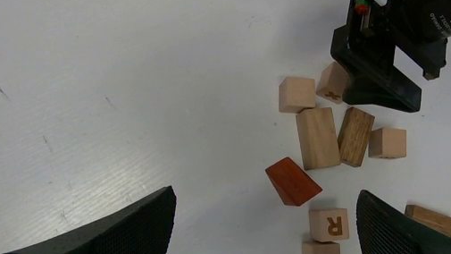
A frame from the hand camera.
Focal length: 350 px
Measured along the approach axis, the fingertips are short of the red block by 11.7 cm.
The left/right gap between the gripper fingers and the red block measures 2.0 cm right.
